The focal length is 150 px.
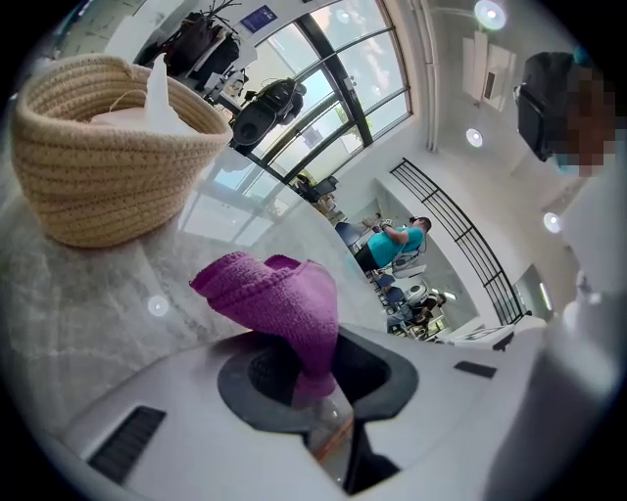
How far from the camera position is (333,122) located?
2.886 meters

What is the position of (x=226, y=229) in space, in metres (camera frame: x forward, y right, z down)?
(0.177, -0.112, -0.027)

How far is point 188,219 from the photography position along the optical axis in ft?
0.434

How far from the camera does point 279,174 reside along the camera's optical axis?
138.68 inches

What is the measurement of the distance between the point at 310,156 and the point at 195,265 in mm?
4057

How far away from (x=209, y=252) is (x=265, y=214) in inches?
6.67

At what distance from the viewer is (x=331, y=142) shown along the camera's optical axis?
10.683ft

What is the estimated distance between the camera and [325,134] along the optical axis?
3.087m

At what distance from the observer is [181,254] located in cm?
10.9

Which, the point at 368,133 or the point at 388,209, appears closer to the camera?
the point at 368,133

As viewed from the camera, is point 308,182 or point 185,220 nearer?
point 185,220

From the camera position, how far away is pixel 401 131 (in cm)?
333.8

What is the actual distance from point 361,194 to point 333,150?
6.387 feet

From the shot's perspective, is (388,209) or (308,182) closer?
(308,182)

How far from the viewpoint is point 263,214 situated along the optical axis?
0.282 meters

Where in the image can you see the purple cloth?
(275, 294)

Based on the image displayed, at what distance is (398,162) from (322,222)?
5578mm

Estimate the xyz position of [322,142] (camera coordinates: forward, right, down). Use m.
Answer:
(3.230, 0.257, -2.720)
